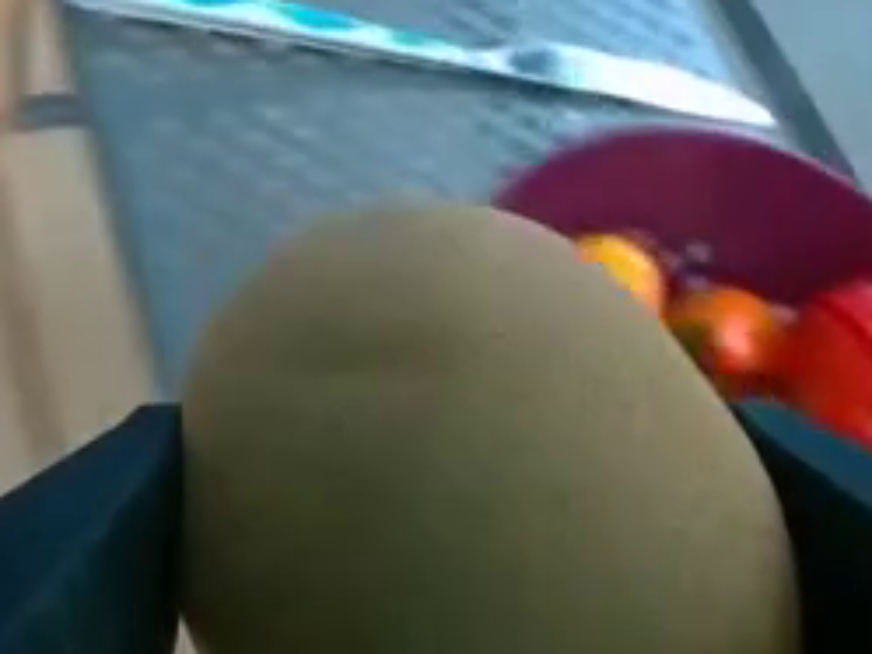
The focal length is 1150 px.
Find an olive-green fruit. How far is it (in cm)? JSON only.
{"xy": [485, 540], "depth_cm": 8.2}
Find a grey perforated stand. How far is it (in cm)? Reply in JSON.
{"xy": [344, 68], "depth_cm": 34.5}
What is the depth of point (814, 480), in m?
0.09
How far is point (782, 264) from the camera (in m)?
0.29
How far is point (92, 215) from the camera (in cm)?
45.2
